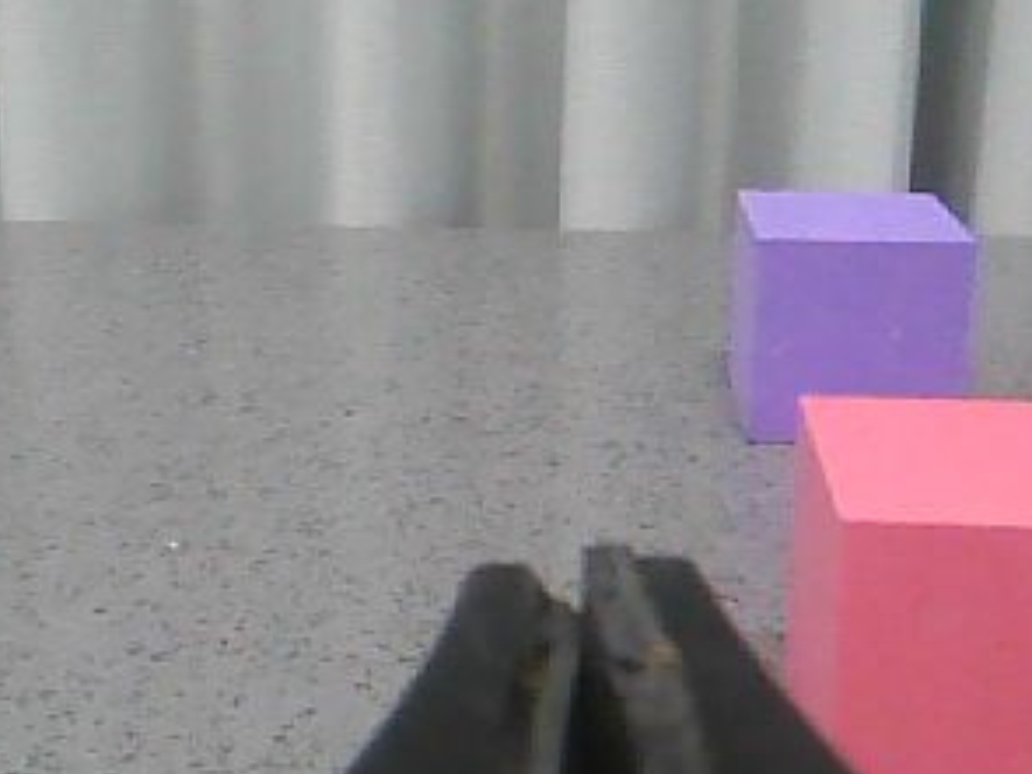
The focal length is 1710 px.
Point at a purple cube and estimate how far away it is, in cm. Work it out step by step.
Position in the image: (855, 281)
Edge pixels: (733, 314), (971, 320)
Span in the image = √((971 - 733)² + (320 - 314)²) = 238 px
Actual span ≈ 6.5 cm
Depth = focal length · actual span / span in the image = 1710 · 6.5 / 238 = 46.7 cm
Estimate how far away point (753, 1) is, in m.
0.709
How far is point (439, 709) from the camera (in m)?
0.096
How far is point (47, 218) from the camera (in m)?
0.706
